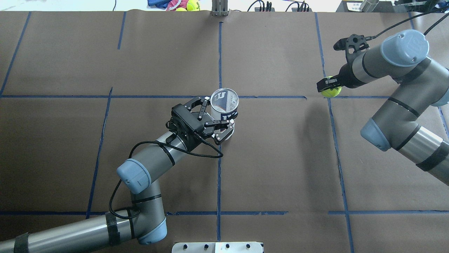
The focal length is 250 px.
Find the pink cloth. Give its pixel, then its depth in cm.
(171, 4), 116.8 cm
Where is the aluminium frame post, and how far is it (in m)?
(219, 7), 0.992 m
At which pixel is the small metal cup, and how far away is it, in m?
(366, 4), 1.077 m
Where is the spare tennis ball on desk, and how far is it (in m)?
(192, 5), 1.111 m
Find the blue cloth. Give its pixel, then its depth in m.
(163, 4), 1.174 m
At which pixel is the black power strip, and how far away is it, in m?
(258, 6), 1.151 m
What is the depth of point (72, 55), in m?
0.954
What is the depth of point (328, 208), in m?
0.763
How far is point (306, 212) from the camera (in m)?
0.759
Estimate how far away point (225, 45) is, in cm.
97.8
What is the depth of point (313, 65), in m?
0.945
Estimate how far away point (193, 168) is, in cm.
80.7
